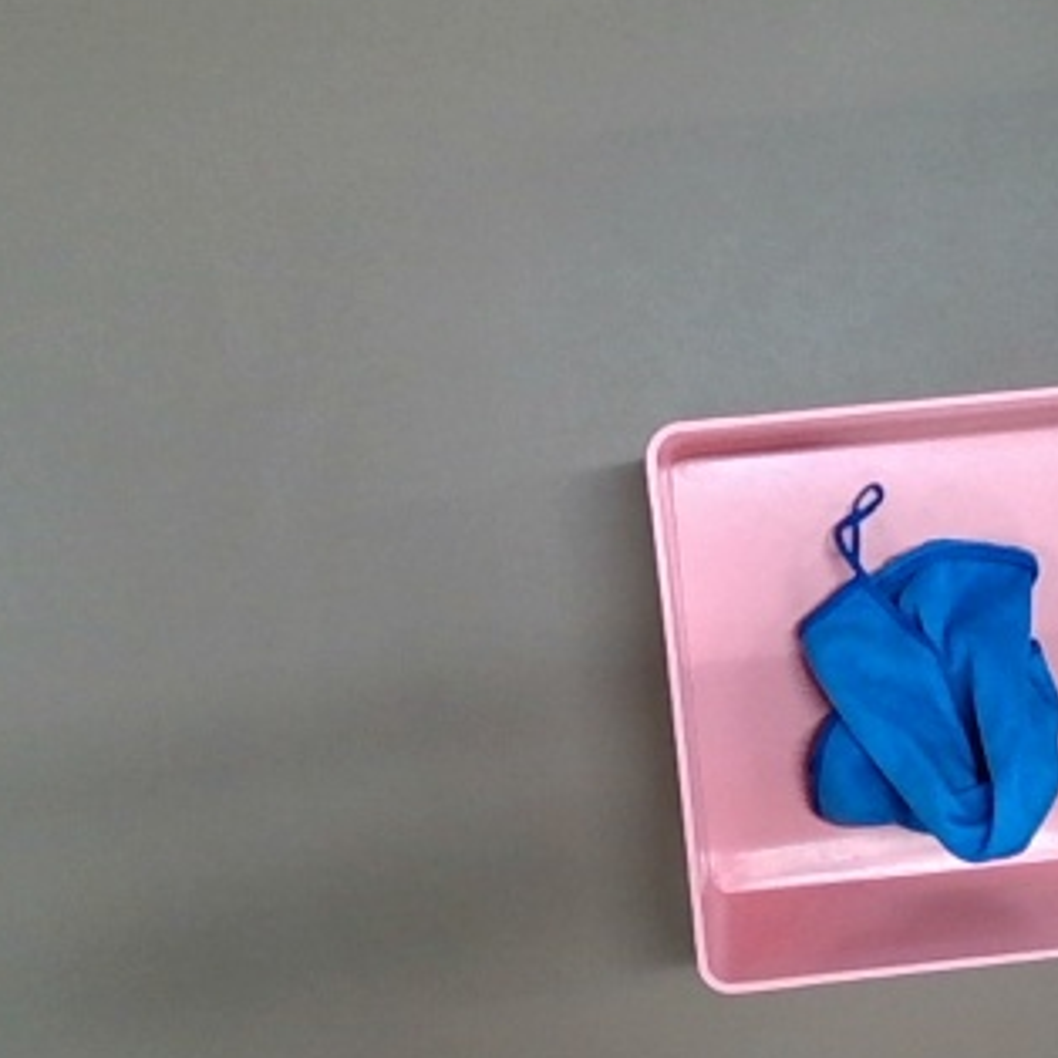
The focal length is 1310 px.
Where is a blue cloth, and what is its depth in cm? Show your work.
Location: (928, 662)
Edge pixels: (820, 681), (1045, 665)
Span in the image = sqrt((1045 - 820)^2 + (681 - 665)^2) = 226 px
Physical span ≈ 10.6 cm
Distance from the camera = focal length * physical span / span in the image = 1310 * 10.6 / 226 = 61.4 cm
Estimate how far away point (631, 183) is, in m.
0.60
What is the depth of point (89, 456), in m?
0.62
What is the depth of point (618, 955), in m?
0.65
